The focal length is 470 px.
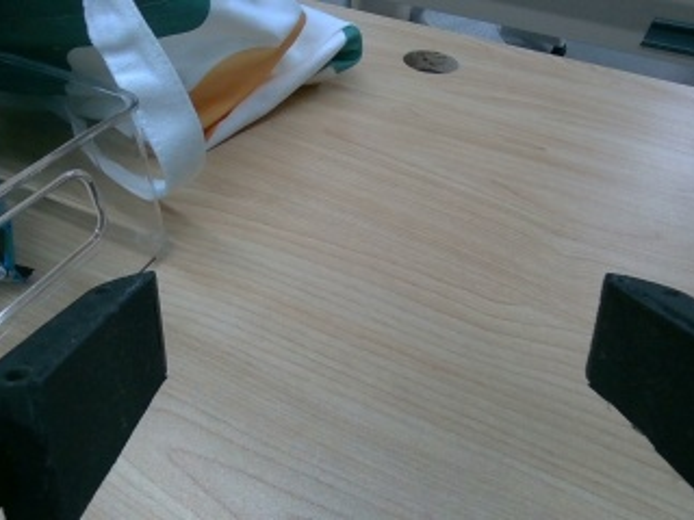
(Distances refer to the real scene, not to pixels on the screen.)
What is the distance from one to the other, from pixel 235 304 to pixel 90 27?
0.426ft

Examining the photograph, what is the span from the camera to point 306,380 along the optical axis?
190 mm

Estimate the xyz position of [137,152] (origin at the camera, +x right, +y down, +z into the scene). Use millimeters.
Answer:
(-97, -50, 215)

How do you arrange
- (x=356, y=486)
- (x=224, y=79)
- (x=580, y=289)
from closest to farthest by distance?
(x=356, y=486)
(x=580, y=289)
(x=224, y=79)

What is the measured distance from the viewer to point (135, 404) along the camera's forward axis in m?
0.075

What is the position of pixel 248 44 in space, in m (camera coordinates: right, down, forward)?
(-0.059, -0.129, 0.279)

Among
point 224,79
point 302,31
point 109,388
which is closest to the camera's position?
point 109,388

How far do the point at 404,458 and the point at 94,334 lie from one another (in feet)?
0.450

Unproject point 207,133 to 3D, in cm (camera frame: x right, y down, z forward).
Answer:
(-8.8, -8.0, 29.5)

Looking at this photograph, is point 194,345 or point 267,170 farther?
point 267,170

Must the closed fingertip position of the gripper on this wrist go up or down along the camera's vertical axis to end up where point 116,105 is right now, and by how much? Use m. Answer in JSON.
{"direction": "up", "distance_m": 0.072}

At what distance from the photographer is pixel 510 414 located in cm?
18.7

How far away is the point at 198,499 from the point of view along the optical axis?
0.510 feet

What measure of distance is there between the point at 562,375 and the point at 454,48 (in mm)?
348

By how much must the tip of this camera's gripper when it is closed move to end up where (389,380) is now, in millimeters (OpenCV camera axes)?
(12, 43, 81)

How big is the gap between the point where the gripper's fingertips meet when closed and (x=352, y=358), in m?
0.093

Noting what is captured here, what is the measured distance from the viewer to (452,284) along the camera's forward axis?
0.765ft

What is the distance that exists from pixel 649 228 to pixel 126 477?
0.292 metres

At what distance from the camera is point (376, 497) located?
161 mm

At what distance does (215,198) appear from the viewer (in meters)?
0.266

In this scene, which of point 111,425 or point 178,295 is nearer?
point 111,425

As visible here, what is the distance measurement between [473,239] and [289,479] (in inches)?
6.19

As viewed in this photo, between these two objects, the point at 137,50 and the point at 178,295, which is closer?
the point at 137,50

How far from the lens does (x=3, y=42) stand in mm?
240

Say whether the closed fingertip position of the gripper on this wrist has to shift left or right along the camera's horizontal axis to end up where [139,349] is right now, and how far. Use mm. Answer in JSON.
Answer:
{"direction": "left", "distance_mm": 39}

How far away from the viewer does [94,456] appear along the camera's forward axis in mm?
64

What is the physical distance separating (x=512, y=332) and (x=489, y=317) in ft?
0.040
